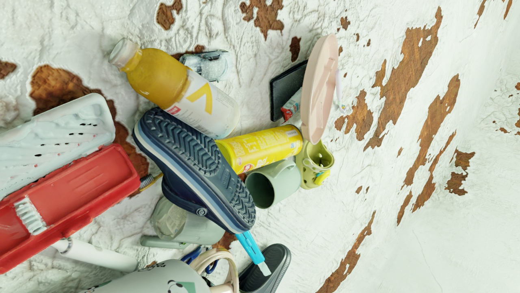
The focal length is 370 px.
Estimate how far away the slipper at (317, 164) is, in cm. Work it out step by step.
Edges: (305, 139), (305, 189)
Real span parallel to the image plane ≈ 12.2 cm
Apparent span = 189 - 139 = 50 px
Depth = focal length · real span / apparent span = 370 · 12.2 / 50 = 90.3 cm
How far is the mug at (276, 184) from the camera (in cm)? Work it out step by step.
Edges: (249, 193), (298, 169)
Real span parallel to the image plane ≈ 11.6 cm
Apparent span = √((298 - 249)² + (193 - 169)²) = 55 px
Depth = focal length · real span / apparent span = 370 · 11.6 / 55 = 78.0 cm
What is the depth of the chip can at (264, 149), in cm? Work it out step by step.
Edges: (224, 158), (303, 140)
Real span parallel to the image plane ≈ 15.6 cm
Apparent span = √((303 - 224)² + (158 - 140)²) = 81 px
Depth = focal length · real span / apparent span = 370 · 15.6 / 81 = 71.3 cm
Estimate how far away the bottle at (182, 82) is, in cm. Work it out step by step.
Edges: (113, 48), (234, 129)
Real span parallel to the image plane ≈ 19.9 cm
Apparent span = √((234 - 113)² + (129 - 48)²) = 146 px
Depth = focal length · real span / apparent span = 370 · 19.9 / 146 = 50.4 cm
